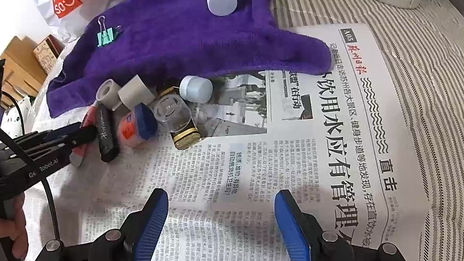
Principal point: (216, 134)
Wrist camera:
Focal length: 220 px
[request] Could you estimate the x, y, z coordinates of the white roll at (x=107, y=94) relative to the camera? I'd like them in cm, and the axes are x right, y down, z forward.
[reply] (-12.0, -4.6, 20.1)
